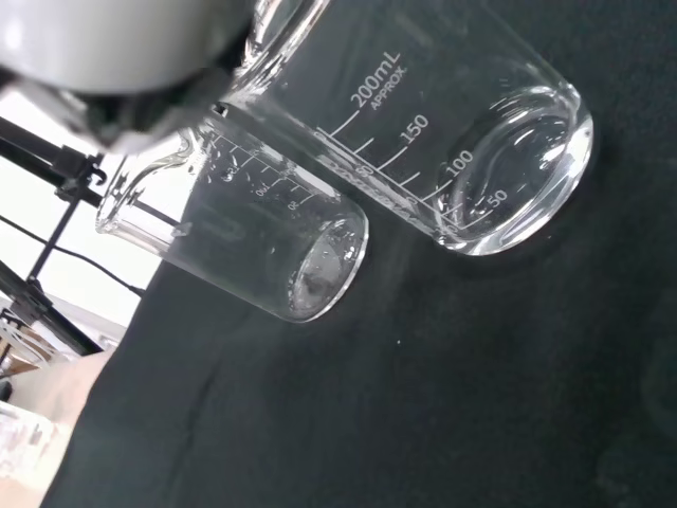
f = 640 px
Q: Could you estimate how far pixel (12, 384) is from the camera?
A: Pixel (12, 384) sits about 95.2 cm away.
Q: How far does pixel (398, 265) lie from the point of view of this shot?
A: Depth: 24.6 cm.
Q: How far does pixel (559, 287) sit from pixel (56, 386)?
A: 64.1 cm
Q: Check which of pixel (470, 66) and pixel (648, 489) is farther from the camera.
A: My answer is pixel (470, 66).
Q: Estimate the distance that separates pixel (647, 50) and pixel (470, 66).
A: About 6.1 cm, straight-line.
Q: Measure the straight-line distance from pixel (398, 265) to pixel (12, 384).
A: The distance is about 88.5 cm.
